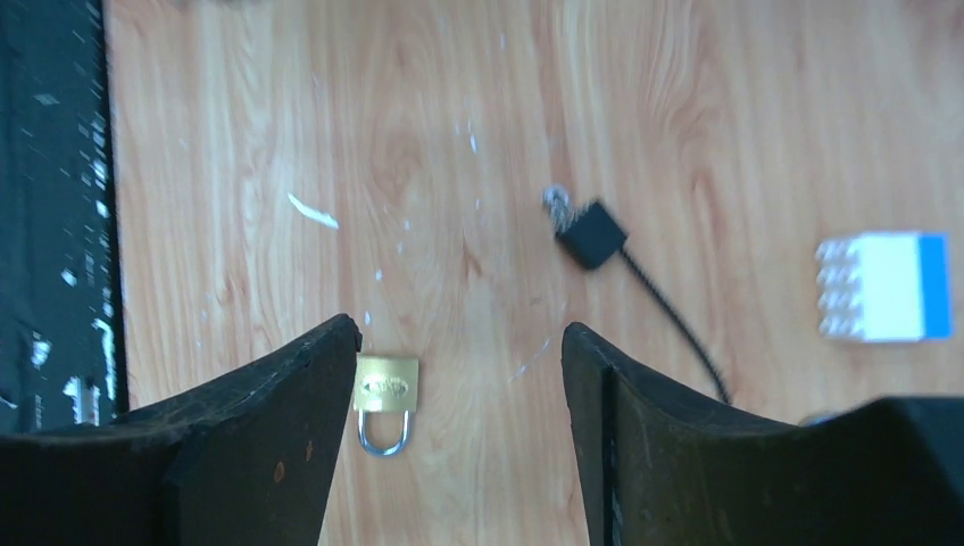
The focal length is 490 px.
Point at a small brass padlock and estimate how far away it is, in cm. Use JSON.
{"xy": [387, 374], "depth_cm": 28.7}
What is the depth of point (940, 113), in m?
0.342
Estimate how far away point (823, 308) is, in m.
0.320
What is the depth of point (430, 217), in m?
0.300
